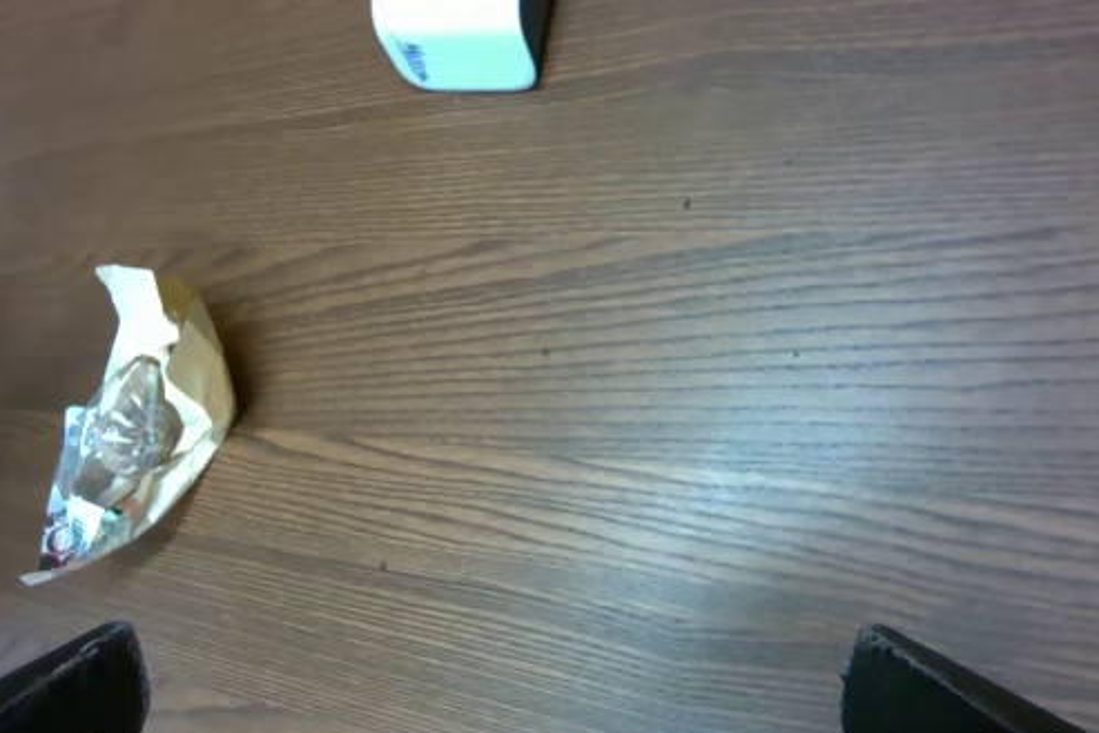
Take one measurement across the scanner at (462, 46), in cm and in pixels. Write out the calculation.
Physical size: about 9.4 cm
Endpoints: (382, 46), (545, 46)
Size in the image = 545 - 382 = 163 px
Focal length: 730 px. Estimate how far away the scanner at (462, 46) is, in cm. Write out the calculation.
Depth = focal length * physical size / size in the image = 730 * 9.4 / 163 = 42.1 cm
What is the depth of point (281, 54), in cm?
50.5
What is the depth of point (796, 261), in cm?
35.4
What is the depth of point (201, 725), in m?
0.445
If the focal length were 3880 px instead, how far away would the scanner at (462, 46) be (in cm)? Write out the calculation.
Depth = focal length * physical size / size in the image = 3880 * 9.4 / 163 = 223.8 cm
